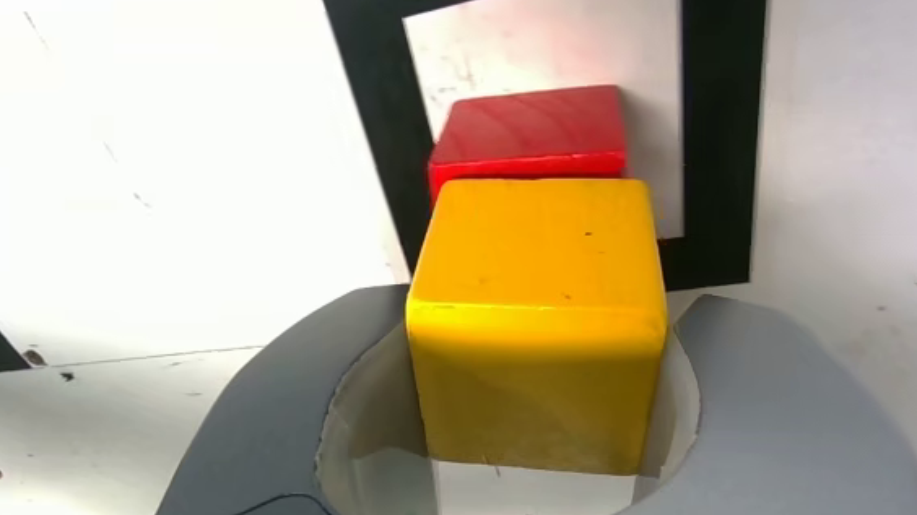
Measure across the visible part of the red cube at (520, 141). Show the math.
True size: about 4.2 cm
Opposite edges: (431, 156), (627, 124)
Size in pixels = sqrt((627 - 431)^2 + (156 - 124)^2) = 199 px
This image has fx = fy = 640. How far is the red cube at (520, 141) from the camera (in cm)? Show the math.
Distance = focal length * true size / size in pixels = 640 * 4.2 / 199 = 13.5 cm
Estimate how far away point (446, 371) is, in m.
0.104
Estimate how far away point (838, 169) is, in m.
0.155
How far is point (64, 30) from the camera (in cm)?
16.5
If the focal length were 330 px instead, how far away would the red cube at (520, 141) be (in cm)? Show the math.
Distance = focal length * true size / size in pixels = 330 * 4.2 / 199 = 7.0 cm
